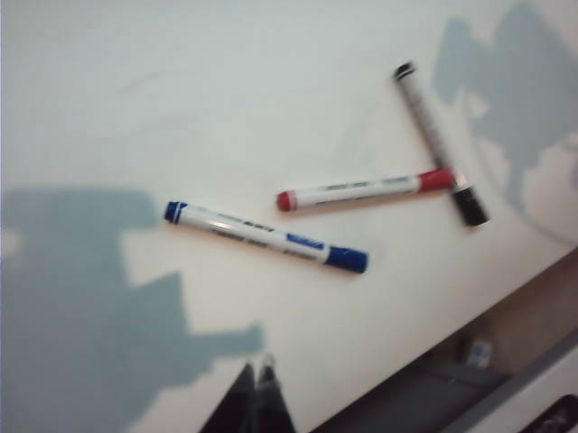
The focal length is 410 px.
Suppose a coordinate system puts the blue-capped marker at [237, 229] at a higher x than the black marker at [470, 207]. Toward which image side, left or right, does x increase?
left
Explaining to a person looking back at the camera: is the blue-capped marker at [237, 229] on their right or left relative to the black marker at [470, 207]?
right
